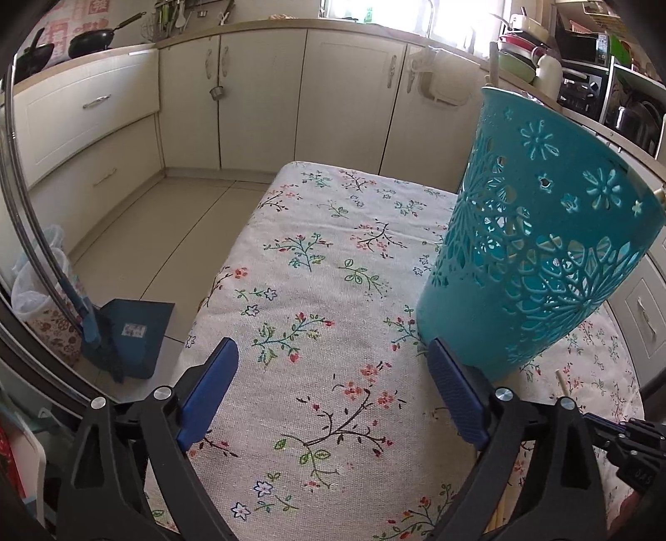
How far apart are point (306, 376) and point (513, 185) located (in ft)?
0.462

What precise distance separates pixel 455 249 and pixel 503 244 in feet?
0.121

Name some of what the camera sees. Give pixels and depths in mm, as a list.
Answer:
- blue dustpan (129, 333): 512 mm

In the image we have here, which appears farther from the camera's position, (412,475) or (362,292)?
(362,292)

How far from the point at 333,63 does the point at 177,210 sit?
86.6 cm

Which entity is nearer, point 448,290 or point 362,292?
point 448,290

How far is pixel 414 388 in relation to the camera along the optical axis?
0.459 ft

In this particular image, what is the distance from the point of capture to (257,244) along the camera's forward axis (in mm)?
207

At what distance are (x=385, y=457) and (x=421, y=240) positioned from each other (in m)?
0.203

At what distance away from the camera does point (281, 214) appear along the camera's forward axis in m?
0.242

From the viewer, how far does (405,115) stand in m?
0.828

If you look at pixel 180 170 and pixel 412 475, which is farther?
pixel 180 170

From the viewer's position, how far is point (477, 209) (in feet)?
0.341

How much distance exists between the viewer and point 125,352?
0.466 meters

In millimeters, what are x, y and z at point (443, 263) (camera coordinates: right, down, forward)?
(66, -4, 142)

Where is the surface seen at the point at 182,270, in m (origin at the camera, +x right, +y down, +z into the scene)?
(-0.478, 0.000, 0.725)

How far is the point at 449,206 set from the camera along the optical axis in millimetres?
316

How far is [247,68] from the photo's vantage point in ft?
2.427
